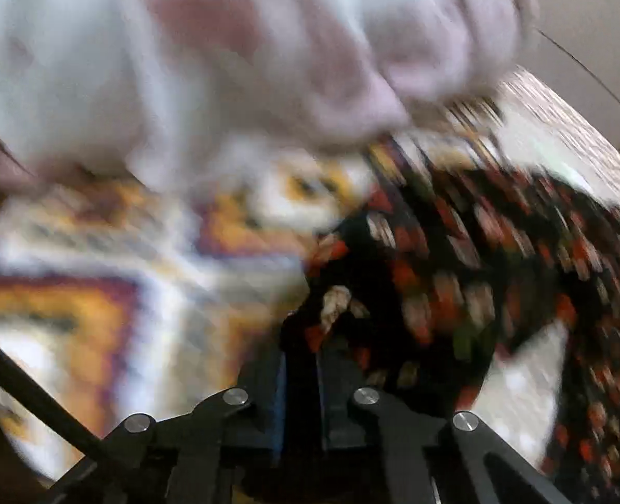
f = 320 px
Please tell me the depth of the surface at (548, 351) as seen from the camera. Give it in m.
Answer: 0.172 m
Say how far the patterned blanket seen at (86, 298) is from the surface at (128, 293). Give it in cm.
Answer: 2.2 cm
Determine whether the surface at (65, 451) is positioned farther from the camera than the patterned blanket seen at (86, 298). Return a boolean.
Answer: false
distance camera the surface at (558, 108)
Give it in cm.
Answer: 75.8 cm
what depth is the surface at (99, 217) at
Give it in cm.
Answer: 14.5 cm
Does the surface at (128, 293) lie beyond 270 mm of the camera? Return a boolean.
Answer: false
